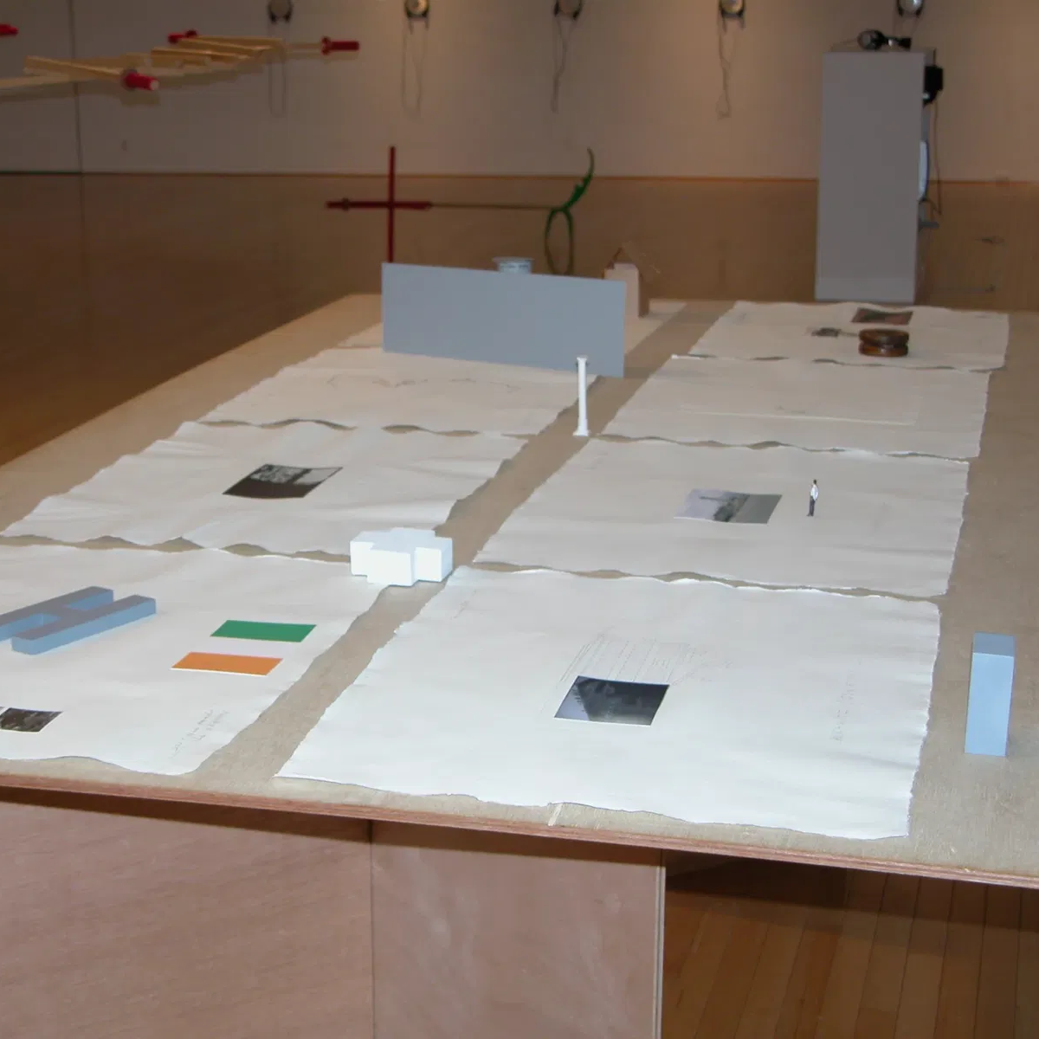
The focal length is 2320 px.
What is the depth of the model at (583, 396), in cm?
358.5
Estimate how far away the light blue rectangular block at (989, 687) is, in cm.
218.1
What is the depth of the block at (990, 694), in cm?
218.1
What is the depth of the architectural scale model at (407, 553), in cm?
280.2
